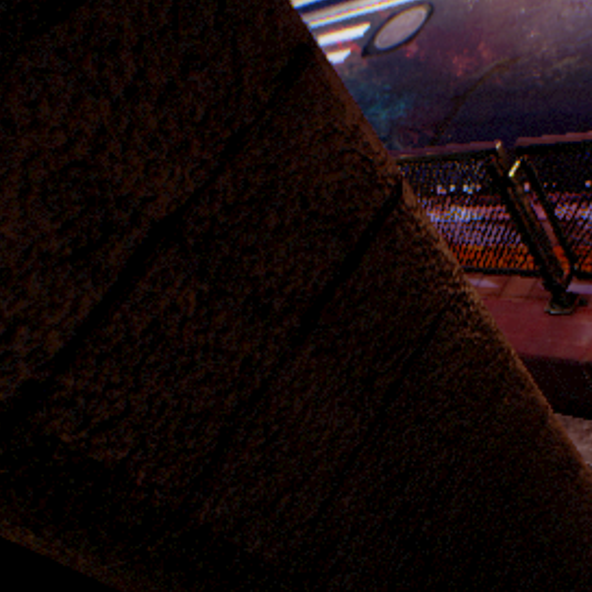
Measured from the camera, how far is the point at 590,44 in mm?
9583

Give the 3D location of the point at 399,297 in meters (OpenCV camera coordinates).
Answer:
(0.31, 0.01, 2.08)

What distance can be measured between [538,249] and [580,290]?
202 cm

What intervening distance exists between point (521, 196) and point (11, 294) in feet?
12.6

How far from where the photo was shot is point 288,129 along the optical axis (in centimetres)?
183

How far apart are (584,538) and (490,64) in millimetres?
9311

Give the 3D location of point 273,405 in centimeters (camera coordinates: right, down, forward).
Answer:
(-5, 29, 183)

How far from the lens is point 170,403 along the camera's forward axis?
5.45 feet

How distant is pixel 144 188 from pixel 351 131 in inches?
23.6

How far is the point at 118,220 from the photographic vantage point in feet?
5.23

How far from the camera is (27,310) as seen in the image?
149cm

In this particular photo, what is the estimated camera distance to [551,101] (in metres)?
9.25

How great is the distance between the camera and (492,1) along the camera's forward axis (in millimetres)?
12288

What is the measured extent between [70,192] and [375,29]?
45.9 ft

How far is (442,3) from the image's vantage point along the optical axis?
1346 cm

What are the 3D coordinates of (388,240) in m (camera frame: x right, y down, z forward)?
(0.27, -0.15, 2.05)

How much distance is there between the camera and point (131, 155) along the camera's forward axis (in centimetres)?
161

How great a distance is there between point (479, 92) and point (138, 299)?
9.85 m
